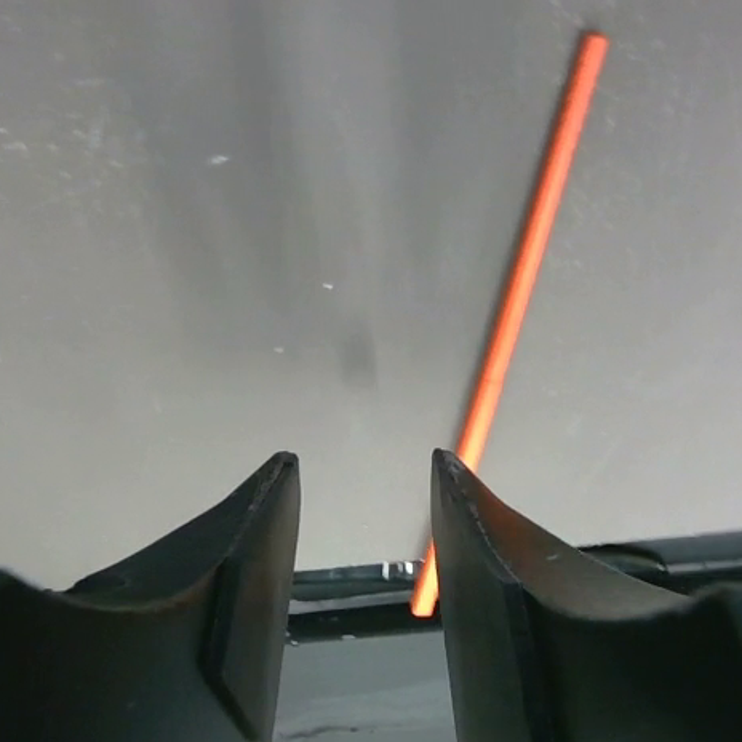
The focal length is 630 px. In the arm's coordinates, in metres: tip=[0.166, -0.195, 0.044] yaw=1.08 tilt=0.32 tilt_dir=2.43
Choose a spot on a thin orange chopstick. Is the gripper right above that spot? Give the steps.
Thin orange chopstick: pixel (594, 43)
Going straight down, the gripper lands at: (354, 387)
Gap right in the picture: about 0.052 m
Gap up in the picture: about 0.086 m
Picture right, in the arm's axes = (cos(yaw), sin(yaw)) = (cos(1.08), sin(1.08)) = (0.471, 0.882)
Picture up, in the arm's axes = (-sin(yaw), cos(yaw)) = (-0.882, 0.471)
Move = gap right * picture right + gap up * picture up = 0.052 * (0.471, 0.882) + 0.086 * (-0.882, 0.471) = (-0.051, 0.086) m
Goal = tip + move = (0.166, -0.195) + (-0.051, 0.086) = (0.115, -0.109) m
Length of the move = sqrt((-0.051)^2 + 0.086^2) = 0.100 m
Lined up (within 0.02 m)? 0.100 >= 0.02, so no
